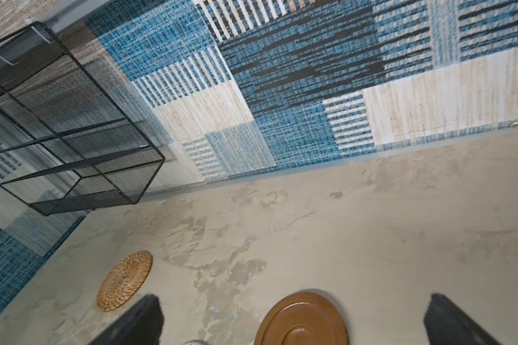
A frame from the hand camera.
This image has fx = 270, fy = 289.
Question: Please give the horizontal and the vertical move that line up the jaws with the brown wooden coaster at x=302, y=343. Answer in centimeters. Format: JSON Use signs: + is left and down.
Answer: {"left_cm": -0.8, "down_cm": 21.7}

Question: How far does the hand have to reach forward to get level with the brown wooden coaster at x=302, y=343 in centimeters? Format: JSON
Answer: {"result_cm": 12.2}

